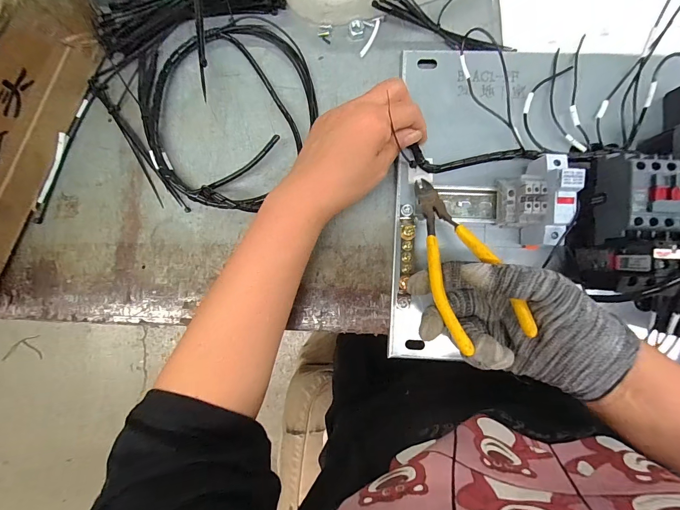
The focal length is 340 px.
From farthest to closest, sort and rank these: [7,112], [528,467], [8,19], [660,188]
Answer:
1. [7,112]
2. [8,19]
3. [660,188]
4. [528,467]

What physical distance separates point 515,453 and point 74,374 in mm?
1272

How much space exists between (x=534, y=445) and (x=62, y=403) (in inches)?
51.79

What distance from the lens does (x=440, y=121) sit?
343 millimetres

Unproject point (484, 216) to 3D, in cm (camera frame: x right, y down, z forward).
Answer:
(14.3, -3.8, 33.3)

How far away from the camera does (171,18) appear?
14.17 inches

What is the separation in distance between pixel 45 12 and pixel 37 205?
0.187m

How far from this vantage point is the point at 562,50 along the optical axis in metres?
0.335

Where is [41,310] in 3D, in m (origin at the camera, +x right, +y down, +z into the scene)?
(-0.325, 0.061, 0.368)

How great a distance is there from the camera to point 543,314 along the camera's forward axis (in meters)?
0.235

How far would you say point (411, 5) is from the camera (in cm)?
32.9

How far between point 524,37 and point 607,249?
232 millimetres

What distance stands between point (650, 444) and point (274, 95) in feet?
1.368

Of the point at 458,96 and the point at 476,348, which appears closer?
the point at 476,348

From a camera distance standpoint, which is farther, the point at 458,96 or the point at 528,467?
the point at 458,96

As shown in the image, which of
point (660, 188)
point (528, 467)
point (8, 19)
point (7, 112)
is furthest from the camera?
point (7, 112)

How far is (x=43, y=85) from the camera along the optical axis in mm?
325

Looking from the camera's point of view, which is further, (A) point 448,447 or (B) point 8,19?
(B) point 8,19

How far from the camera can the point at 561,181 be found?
0.270m

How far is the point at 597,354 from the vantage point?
0.750 feet

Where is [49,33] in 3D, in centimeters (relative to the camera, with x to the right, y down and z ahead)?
(-26.7, -20.4, 31.1)

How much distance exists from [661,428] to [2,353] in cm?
141.2

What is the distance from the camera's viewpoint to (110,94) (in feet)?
1.196
